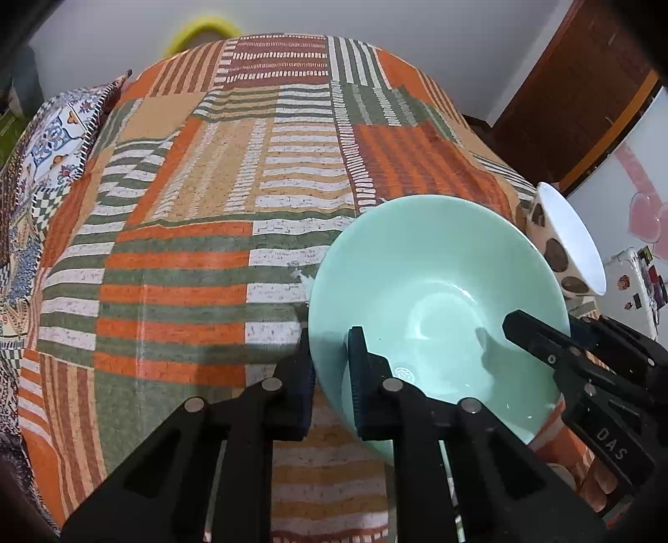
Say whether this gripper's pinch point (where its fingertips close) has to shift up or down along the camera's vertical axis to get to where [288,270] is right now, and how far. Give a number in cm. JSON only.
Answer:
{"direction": "up", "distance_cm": 3.5}

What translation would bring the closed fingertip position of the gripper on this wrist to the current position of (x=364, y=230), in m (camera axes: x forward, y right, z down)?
(0.006, 0.016, -0.056)

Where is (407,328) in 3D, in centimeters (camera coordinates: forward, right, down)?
(15.2, 4.5, 3.6)

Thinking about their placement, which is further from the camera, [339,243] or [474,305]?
[474,305]

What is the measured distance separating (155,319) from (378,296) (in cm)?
14.1

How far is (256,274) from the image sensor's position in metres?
0.156

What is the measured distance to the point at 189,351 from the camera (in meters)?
0.130

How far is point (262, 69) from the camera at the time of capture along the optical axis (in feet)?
1.066

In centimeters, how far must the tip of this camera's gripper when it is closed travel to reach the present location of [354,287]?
2.8

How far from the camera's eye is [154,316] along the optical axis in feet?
0.434

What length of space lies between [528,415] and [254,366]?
0.156 meters

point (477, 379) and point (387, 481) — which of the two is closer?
point (387, 481)

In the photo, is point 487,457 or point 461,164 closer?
point 487,457

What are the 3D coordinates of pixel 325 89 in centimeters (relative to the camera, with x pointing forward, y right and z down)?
(32.0, -1.5, -27.4)

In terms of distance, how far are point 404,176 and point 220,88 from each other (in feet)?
1.098

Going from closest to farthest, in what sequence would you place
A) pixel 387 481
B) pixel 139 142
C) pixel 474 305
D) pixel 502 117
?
1. pixel 387 481
2. pixel 474 305
3. pixel 139 142
4. pixel 502 117

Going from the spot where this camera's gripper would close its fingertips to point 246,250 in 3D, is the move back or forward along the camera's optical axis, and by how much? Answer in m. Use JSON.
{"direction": "forward", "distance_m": 0.031}

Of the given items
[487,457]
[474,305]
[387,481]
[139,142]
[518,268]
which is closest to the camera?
[487,457]

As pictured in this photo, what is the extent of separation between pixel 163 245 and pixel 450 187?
0.243 meters

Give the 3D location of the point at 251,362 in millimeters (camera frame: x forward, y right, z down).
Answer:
(134, -47, 52)

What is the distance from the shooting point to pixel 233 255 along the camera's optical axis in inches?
6.26

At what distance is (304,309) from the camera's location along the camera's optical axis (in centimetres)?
15.2

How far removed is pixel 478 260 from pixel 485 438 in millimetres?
123

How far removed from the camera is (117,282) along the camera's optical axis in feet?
0.438

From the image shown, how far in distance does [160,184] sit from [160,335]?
149 mm

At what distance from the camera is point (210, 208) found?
177mm

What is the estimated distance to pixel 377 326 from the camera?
145mm
